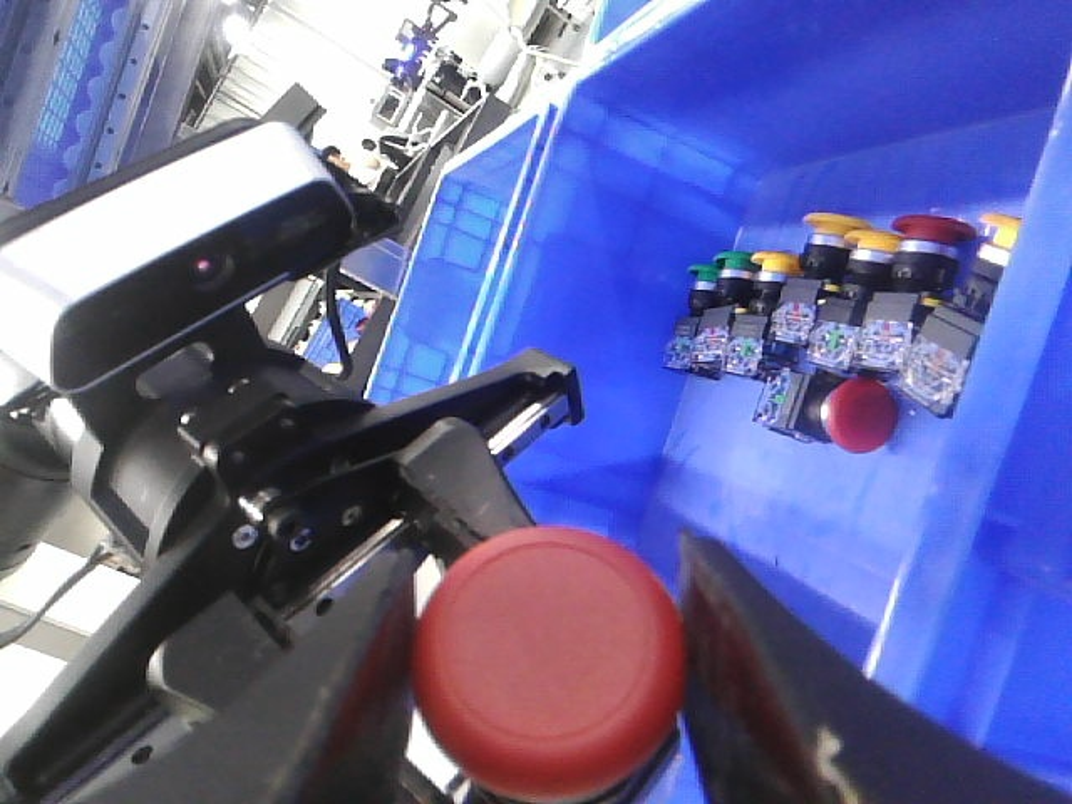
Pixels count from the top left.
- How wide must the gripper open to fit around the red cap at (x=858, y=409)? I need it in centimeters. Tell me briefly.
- Around 3.6 centimeters across.
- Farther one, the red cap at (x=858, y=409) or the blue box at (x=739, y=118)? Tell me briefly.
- Looks like the blue box.
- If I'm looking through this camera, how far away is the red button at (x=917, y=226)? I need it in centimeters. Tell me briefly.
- Close to 39.5 centimeters.
